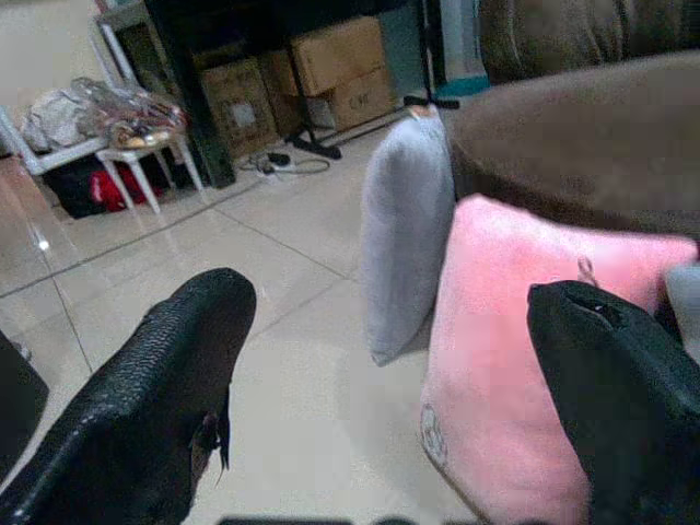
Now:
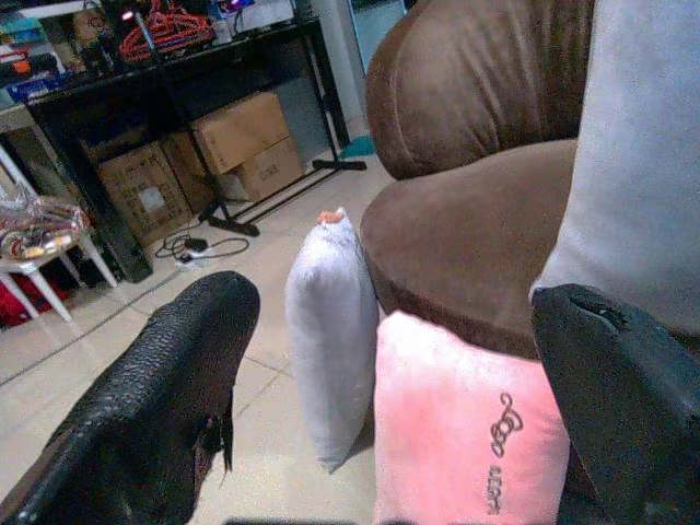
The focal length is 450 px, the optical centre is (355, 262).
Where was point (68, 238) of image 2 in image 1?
[166, 134]
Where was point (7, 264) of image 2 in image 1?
[112, 152]
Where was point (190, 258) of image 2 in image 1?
[272, 170]
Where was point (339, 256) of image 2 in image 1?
[426, 144]
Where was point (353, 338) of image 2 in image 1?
[427, 229]
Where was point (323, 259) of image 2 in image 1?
[409, 140]
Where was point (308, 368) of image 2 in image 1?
[376, 255]
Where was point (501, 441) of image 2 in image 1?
hidden
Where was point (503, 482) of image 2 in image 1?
hidden
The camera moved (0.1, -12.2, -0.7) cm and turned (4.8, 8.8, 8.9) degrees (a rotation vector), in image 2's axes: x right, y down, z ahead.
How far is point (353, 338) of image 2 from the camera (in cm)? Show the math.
In image 1: (427, 229)
Lens distortion: small
With the camera's turn undone = (427, 229) rotated by (-4.8, -8.8, -8.9) degrees = (354, 262)
Parallax in y = 262 - 338 = -76 px
Pixels from centre = 262 - 262 = 0 px
Depth = (focal length * move down - pixels from centre * move ahead) / parallax = (450 * (-12.2) - 0 * (-0.7)) / (-76) = (-5490 - 0) / (-76) = -5490 / (-76) = 72.2 cm
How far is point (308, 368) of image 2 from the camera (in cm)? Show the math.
In image 1: (376, 255)
Lens distortion: small
With the camera's turn undone = (376, 255) rotated by (-4.8, -8.8, -8.9) degrees = (308, 295)
Parallax in y = 295 - 368 = -73 px
Pixels from centre = 295 - 262 = 33 px
Depth = (focal length * move down - pixels from centre * move ahead) / parallax = (450 * (-12.2) - 33 * (-0.7)) / (-73) = (-5490 - (-23.1)) / (-73) = -5466.9 / (-73) = 74.9 cm
